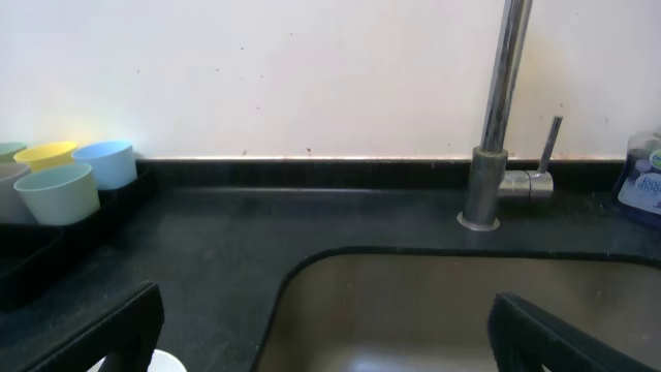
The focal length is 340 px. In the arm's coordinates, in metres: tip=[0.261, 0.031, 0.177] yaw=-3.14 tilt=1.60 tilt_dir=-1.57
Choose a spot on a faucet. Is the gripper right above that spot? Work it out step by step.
Faucet: at (499, 114)
Where the gripper would land: below the image
Gap right in the image ≈ 0.170 m
Gap up in the image ≈ 0.275 m
Image right, in the arm's axes = (cos(yaw), sin(yaw)) = (cos(-3.14), sin(-3.14)) = (-1.000, -0.002)
Image up, in the arm's axes = (-sin(yaw), cos(yaw)) = (0.002, -1.000)
Move = gap right × image right + gap up × image up = 0.170 × (-1.000, -0.002) + 0.275 × (0.002, -1.000) = (-0.169, -0.275) m
New position = tip + move = (0.261, 0.031) + (-0.169, -0.275) = (0.092, -0.244) m
Length of the move = √((-0.169)² + (-0.275)²) = 0.323 m
Lined up (within 0.02 m)? 0.323 ≥ 0.02, so no
